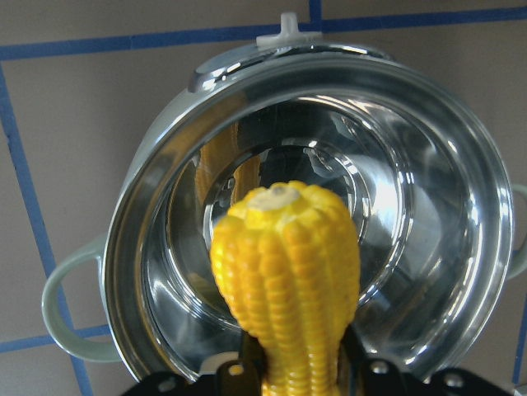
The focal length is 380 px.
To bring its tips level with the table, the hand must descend 18.8 centimetres.
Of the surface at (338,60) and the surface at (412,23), the surface at (338,60) is higher.
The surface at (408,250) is 7.2 centimetres above the table.
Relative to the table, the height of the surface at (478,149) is 13.0 centimetres.
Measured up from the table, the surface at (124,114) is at 0.0 centimetres.
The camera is 31.9 centimetres above the table.
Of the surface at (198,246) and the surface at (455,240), the surface at (198,246) is lower.
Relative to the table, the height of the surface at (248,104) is 12.7 centimetres.
